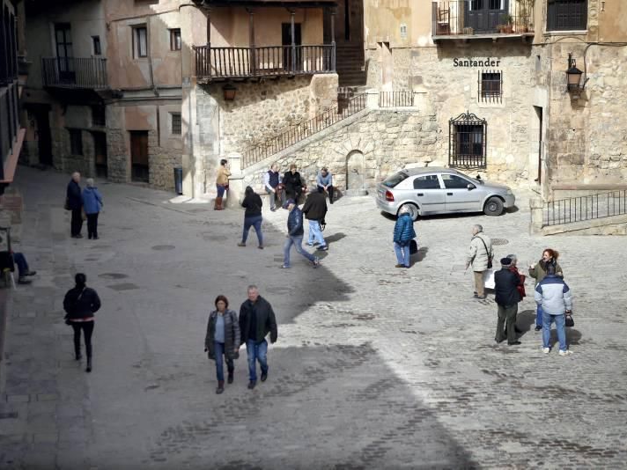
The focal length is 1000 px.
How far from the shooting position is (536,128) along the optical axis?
94.3 feet

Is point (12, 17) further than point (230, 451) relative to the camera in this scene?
Yes

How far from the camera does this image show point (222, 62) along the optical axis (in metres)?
29.3

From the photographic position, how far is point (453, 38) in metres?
29.1

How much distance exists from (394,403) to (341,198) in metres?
16.2

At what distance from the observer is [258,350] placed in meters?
13.4

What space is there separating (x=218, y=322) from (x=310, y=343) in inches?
107

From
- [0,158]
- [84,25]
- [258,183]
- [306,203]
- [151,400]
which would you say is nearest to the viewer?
[0,158]

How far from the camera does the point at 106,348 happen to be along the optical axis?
1508cm

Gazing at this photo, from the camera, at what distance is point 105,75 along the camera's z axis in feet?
107

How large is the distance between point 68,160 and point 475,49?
50.1 feet

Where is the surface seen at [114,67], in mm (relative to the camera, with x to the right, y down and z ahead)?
(-6431, -5433, 32316)

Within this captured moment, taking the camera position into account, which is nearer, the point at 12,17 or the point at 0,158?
the point at 0,158

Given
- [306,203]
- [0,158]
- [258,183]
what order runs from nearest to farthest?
[0,158], [306,203], [258,183]

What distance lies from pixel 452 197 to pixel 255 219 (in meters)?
5.77

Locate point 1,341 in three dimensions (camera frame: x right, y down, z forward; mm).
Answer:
(-4166, 1428, 13310)

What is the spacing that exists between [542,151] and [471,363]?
14981mm

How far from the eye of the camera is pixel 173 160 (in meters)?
30.9

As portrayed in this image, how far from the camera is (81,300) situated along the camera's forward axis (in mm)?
13955

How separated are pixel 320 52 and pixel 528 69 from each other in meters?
6.39

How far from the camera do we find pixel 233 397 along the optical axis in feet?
43.0

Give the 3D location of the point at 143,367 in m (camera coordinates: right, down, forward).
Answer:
(-2.42, 1.89, 14.25)
